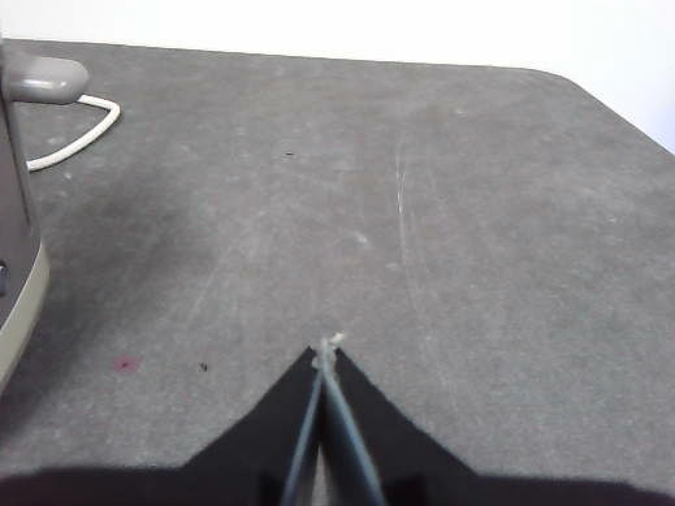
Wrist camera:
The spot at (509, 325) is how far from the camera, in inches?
13 in
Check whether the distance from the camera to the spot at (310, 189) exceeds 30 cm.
yes
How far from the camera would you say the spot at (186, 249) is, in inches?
15 in
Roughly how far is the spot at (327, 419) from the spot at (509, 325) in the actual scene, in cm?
25 cm
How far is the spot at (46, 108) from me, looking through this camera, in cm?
53 cm
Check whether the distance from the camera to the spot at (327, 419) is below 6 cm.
no
